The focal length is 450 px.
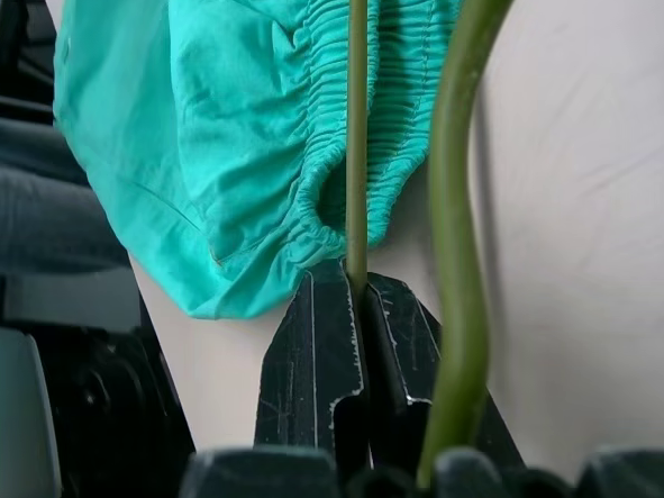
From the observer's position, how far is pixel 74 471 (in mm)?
320

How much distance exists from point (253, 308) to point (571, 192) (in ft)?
0.318

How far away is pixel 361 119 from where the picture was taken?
0.284 ft

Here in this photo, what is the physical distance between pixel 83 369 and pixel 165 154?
23.1cm

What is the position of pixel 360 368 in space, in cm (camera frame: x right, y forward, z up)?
(0.4, 6.1, -1.6)

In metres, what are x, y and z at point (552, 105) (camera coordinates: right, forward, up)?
(0.056, 0.115, 0.037)

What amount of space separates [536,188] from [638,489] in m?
0.084

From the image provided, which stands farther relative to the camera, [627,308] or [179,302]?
[179,302]

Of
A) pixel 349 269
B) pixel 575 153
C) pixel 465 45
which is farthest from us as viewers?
pixel 575 153

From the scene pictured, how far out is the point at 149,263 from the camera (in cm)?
20.2

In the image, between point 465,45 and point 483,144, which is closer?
point 465,45

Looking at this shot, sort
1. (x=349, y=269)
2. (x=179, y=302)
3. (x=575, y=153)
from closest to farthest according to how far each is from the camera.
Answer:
1. (x=349, y=269)
2. (x=575, y=153)
3. (x=179, y=302)

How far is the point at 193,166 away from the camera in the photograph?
0.476 ft

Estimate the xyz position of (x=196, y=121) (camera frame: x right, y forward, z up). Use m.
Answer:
(-0.043, 0.141, 0.041)

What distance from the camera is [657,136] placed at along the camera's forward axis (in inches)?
3.99

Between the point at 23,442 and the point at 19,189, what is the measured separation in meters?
0.628

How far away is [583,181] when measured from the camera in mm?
111

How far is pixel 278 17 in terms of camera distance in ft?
0.447

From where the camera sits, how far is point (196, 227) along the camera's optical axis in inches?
7.43

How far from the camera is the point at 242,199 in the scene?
136 millimetres

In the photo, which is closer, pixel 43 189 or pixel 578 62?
pixel 578 62

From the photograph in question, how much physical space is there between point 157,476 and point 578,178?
14.51 inches

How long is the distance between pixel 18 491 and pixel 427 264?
0.295 metres
